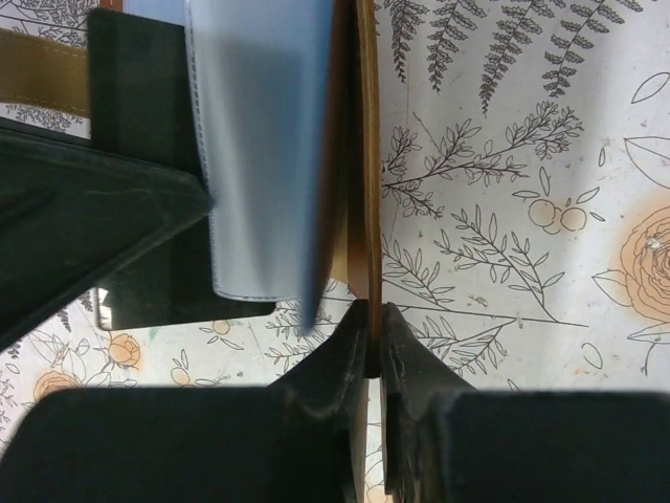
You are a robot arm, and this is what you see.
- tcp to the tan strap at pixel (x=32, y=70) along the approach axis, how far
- Approximately 3.7 cm.
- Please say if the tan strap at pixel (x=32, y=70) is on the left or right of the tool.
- Left.
